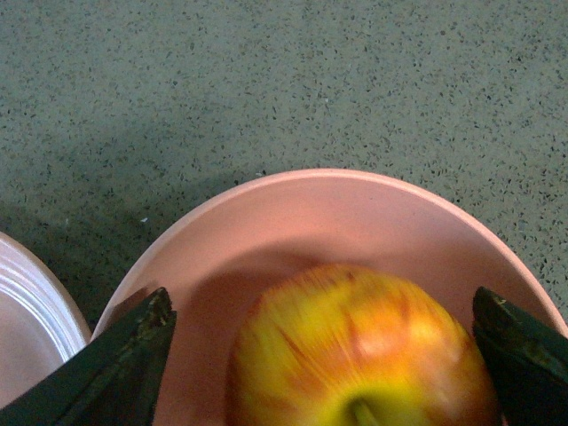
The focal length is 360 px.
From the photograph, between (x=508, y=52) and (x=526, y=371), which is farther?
(x=508, y=52)

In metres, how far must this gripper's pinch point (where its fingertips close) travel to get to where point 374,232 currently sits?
0.04

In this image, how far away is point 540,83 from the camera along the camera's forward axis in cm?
19.7

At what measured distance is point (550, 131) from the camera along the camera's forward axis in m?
0.19

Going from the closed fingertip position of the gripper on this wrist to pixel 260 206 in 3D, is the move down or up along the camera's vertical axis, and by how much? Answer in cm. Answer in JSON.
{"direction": "up", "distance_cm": 2.5}

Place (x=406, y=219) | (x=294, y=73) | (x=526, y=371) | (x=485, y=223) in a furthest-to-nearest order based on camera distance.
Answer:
(x=294, y=73)
(x=485, y=223)
(x=406, y=219)
(x=526, y=371)

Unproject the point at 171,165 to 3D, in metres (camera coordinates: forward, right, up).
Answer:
(0.175, -0.055, 0.026)

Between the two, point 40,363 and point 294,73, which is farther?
point 294,73

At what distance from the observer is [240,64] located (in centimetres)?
19.8

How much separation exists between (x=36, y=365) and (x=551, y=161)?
0.25 meters

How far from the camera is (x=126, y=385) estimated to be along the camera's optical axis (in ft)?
0.25

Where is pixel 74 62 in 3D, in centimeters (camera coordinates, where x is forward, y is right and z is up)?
(19.7, -11.8, 8.8)

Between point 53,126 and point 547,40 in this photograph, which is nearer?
point 53,126

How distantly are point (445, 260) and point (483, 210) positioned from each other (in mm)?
69

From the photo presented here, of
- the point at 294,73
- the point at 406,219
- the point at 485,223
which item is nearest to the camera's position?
the point at 406,219

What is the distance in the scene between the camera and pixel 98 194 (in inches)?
6.61

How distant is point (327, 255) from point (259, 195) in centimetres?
4.3

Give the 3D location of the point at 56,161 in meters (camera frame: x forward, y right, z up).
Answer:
(0.174, -0.113, 0.028)

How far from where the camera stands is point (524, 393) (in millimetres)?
78

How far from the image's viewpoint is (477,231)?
0.10 m

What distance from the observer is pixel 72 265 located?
0.505 ft

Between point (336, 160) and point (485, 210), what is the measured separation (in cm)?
7.5

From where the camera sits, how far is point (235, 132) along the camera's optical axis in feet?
0.60

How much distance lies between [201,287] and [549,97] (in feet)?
0.69

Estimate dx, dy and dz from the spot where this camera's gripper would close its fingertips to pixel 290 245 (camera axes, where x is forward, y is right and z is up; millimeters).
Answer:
(29, -6, 11)

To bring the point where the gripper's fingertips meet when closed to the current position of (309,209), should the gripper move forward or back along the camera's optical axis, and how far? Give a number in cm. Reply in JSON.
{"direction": "forward", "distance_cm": 1.8}

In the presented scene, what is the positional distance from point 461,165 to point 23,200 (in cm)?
21.3
